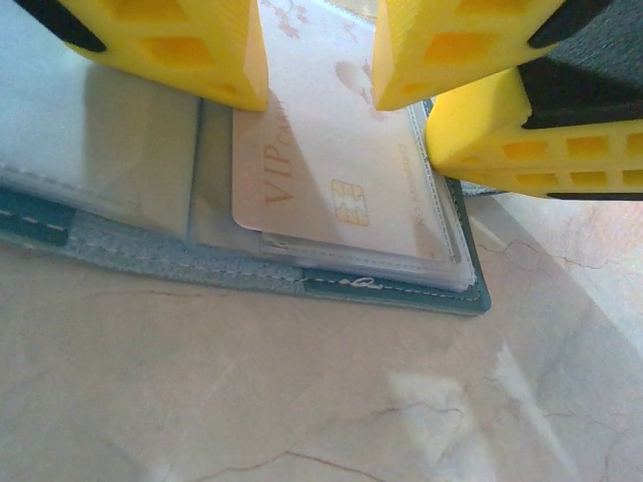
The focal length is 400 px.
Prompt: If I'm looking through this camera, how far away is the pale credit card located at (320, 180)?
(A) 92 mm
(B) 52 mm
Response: A

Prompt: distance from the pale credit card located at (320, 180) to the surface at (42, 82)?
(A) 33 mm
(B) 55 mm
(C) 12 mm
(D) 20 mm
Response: B

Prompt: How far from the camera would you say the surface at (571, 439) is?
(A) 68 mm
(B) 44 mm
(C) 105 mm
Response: C

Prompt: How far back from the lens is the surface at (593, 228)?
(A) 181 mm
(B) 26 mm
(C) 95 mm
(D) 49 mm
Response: A

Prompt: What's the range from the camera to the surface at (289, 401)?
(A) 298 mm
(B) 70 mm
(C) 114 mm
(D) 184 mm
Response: B

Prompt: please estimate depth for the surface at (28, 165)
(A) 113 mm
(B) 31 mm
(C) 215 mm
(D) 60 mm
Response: D

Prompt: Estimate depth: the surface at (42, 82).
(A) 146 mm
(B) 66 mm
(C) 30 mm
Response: B

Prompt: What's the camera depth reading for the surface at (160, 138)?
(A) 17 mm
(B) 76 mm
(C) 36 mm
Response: B

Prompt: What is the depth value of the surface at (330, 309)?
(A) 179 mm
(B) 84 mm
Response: B

